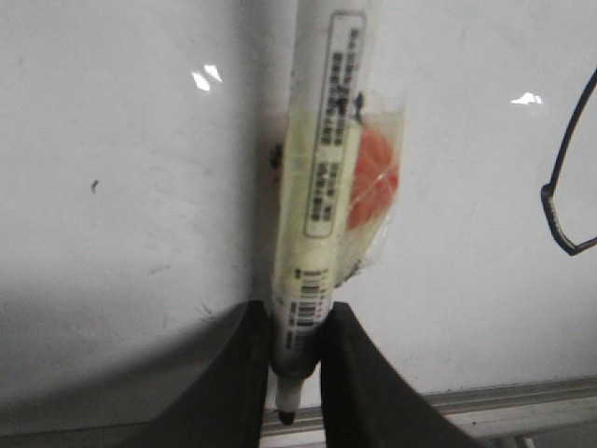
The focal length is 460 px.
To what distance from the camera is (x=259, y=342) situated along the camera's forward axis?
0.299ft

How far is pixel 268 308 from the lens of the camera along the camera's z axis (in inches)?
4.71

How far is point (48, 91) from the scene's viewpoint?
98 millimetres

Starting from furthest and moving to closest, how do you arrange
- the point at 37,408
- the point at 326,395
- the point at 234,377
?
the point at 37,408
the point at 326,395
the point at 234,377

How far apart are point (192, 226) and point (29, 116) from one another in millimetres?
43

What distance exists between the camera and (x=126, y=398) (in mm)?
129

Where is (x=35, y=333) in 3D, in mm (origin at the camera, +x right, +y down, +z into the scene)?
(-66, 32, 116)

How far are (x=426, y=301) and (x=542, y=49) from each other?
0.080 metres

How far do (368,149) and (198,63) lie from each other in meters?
0.043

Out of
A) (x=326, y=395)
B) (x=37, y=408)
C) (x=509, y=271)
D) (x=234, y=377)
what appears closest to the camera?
(x=234, y=377)

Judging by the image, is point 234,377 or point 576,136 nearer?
point 234,377

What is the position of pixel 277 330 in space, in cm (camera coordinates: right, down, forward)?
(-0.5, 2.9, 10.7)

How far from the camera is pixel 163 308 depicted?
123 mm

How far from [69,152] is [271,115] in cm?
4.6

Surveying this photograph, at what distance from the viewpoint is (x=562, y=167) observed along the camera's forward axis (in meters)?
0.142

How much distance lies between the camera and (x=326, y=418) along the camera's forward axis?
100 millimetres

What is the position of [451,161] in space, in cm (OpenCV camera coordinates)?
(4.3, -1.3, 13.1)

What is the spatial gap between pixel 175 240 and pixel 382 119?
61 millimetres

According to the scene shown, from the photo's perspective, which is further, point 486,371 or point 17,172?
point 486,371

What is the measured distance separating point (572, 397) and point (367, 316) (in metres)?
0.101

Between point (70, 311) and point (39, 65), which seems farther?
point (70, 311)

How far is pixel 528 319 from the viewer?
0.162 meters

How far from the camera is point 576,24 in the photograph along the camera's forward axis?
126 mm
